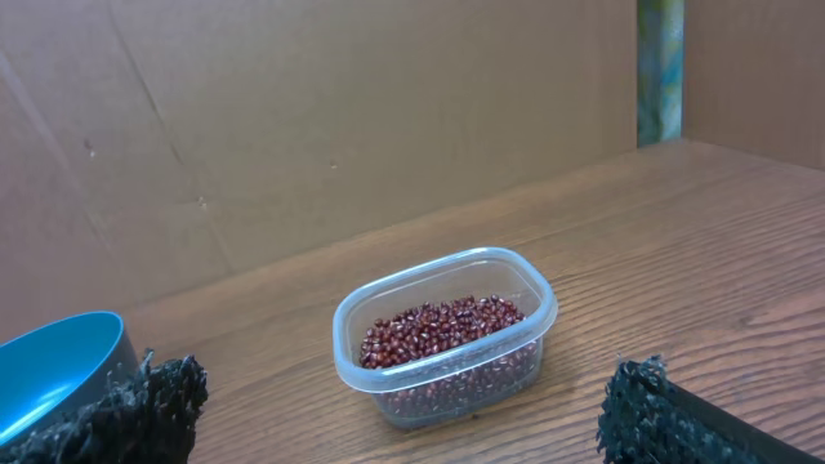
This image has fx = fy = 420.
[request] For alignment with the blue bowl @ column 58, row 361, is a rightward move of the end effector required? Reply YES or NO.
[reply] NO
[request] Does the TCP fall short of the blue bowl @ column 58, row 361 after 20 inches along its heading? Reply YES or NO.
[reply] NO
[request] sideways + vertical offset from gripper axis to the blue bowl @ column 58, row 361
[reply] 12.6 inches left, then 7.6 inches down
